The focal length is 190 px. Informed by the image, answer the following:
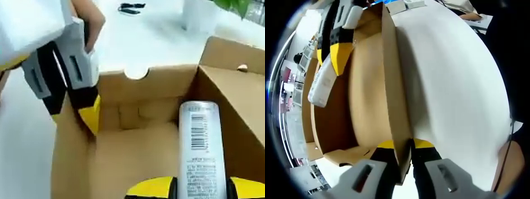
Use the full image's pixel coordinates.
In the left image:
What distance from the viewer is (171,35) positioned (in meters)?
0.582

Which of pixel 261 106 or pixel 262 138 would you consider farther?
pixel 261 106

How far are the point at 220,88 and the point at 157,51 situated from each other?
31.8 centimetres

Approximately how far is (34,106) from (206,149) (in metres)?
0.312

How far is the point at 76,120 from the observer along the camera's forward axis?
201 millimetres

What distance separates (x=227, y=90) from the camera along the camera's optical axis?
0.180 metres

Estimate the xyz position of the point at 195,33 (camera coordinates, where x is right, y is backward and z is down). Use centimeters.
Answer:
(21.1, -60.4, -23.1)

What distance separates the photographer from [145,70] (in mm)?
401

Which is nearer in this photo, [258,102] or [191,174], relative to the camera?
[191,174]

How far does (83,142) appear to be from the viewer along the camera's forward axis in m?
0.217

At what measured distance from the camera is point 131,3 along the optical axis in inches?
43.64

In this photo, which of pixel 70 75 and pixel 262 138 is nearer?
pixel 262 138

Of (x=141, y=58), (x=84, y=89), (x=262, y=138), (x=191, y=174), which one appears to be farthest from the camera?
(x=141, y=58)

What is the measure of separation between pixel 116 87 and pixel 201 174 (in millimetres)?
145

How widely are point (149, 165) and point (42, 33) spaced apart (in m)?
0.179

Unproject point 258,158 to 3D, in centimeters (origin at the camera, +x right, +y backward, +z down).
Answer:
(9.8, -12.3, 5.0)

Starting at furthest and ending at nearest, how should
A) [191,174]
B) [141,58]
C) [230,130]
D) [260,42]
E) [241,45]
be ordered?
[260,42] > [141,58] > [241,45] > [230,130] > [191,174]

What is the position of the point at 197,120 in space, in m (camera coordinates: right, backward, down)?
(0.042, -0.118, 0.014)

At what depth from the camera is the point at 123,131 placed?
0.860 ft

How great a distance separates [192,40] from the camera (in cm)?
55.5

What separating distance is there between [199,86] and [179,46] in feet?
1.053

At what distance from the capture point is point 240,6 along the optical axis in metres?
0.497
